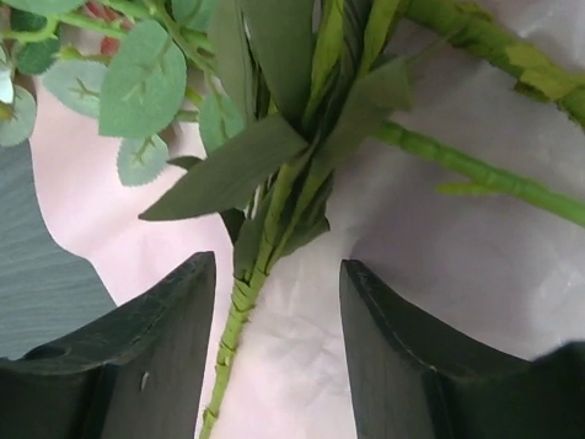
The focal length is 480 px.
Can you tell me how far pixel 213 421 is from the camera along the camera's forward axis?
0.709 ft

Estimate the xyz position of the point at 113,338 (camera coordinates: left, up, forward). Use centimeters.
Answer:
(3.1, -2.1, 8.3)

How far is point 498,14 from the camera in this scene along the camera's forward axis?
0.10 m

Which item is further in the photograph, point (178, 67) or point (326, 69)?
point (178, 67)

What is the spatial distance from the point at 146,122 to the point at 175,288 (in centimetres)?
5.9

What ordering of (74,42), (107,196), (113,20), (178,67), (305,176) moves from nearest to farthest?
(305,176) → (178,67) → (113,20) → (74,42) → (107,196)

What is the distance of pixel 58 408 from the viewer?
4.9 centimetres

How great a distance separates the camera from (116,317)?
9.4cm

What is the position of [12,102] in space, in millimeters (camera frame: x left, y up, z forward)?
(130, 54, 219)

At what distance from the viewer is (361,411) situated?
11.2cm

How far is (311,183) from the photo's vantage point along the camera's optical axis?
0.365 ft

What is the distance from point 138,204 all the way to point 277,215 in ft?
0.31

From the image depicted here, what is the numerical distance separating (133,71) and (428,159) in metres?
0.09

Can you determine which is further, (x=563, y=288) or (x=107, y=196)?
(x=107, y=196)

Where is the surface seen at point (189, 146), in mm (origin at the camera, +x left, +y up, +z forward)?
(34, 24, 158)

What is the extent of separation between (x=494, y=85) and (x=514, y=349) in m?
0.07

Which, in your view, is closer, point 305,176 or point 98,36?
point 305,176

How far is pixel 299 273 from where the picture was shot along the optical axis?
0.525ft

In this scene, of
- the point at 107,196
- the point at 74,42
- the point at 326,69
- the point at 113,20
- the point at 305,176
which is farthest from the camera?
the point at 107,196

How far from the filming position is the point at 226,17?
9.4 cm

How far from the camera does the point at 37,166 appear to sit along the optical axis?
0.23m

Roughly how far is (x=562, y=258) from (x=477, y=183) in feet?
0.09

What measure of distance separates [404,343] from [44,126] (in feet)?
0.67
